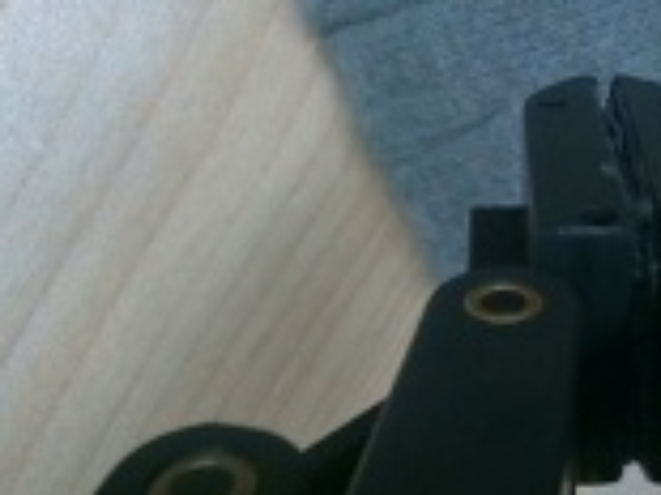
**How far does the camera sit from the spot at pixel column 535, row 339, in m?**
~0.071 meters

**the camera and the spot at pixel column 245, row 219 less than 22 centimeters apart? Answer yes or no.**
yes

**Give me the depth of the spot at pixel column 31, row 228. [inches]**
~6.2 inches

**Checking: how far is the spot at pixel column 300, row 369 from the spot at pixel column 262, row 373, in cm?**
~0.6 centimeters

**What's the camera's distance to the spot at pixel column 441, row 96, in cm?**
~15.3 centimeters

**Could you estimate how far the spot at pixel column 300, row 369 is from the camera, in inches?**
~6.1 inches

